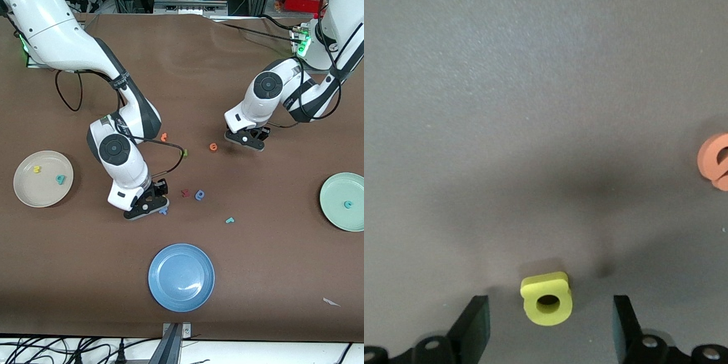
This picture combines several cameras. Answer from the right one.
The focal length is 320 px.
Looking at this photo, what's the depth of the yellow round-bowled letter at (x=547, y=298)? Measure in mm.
166
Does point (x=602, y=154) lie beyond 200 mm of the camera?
no
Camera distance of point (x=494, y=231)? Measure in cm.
16.1
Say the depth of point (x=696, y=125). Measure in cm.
14.9
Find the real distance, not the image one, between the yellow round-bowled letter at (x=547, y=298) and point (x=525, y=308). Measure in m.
0.012
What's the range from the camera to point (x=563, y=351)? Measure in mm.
172
